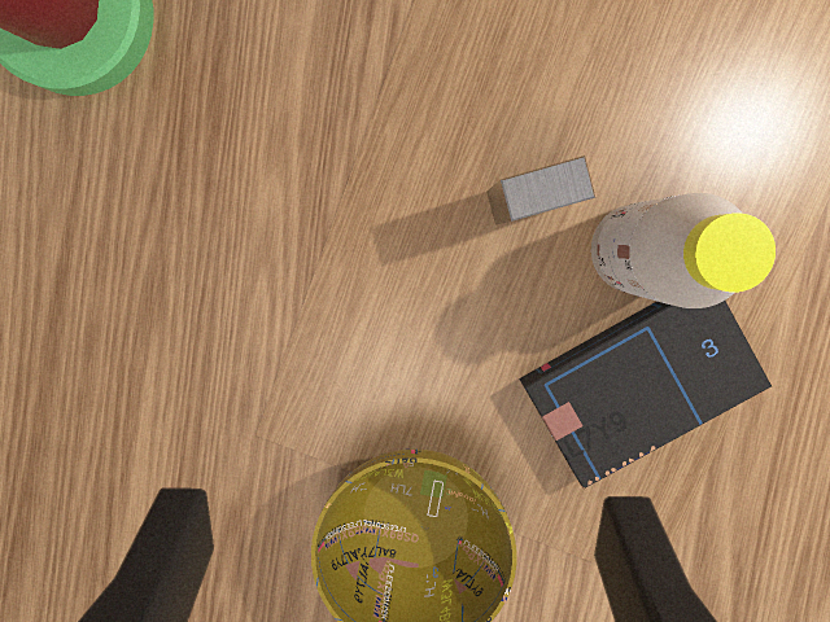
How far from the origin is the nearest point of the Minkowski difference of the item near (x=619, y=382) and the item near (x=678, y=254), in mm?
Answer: 7
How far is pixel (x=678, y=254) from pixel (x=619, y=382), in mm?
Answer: 110
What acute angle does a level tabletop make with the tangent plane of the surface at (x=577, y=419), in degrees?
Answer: 0
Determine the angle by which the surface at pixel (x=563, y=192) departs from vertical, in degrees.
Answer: 90
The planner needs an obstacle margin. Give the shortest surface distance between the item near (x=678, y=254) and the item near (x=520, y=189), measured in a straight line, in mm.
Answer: 23
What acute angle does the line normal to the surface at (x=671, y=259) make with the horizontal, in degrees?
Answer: 26
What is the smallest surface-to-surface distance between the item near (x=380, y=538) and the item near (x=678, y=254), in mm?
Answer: 122
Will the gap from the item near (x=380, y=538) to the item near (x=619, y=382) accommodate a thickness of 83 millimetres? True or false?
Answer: False
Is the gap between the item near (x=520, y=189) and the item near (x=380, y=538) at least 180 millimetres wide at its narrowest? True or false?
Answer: False
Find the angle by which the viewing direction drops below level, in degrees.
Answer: 84
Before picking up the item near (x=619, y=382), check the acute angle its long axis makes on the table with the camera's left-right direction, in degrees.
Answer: 30
